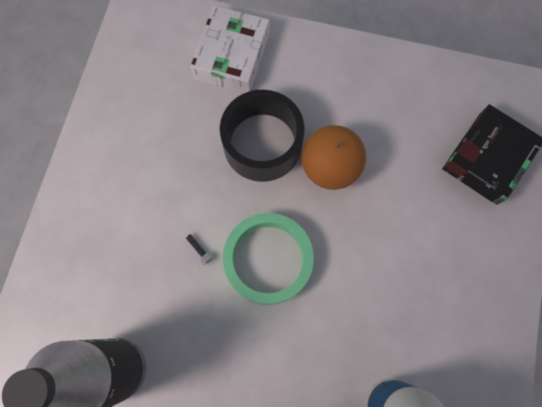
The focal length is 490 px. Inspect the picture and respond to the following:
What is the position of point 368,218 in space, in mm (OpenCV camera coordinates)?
(112, 17, 557)

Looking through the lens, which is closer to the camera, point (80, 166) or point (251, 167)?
point (251, 167)

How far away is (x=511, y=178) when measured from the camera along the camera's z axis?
0.54 meters

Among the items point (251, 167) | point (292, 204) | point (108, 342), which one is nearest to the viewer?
point (108, 342)

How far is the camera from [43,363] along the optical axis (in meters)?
0.35

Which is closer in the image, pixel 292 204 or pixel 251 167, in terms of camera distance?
pixel 251 167

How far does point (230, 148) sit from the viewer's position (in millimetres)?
527

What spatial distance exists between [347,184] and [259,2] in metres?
1.05

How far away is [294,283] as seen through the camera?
51.4 cm

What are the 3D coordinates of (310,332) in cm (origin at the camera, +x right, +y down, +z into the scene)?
(4.3, 13.9, 52.5)

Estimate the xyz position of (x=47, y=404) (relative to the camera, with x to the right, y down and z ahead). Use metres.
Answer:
(-0.151, 0.135, 0.328)

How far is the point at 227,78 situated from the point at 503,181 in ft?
1.09

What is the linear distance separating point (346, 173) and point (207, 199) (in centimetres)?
16.2

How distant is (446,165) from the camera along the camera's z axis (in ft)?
1.83

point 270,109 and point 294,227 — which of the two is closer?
point 294,227

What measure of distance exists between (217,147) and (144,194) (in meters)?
0.10

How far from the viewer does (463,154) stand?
546mm

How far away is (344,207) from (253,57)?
0.20m

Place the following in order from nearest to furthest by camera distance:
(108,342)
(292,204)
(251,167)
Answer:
1. (108,342)
2. (251,167)
3. (292,204)

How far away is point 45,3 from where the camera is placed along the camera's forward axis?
1.40m

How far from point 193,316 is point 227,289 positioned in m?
0.05

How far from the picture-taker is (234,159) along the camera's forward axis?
0.53 m

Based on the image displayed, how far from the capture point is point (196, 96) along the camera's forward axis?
1.951 feet
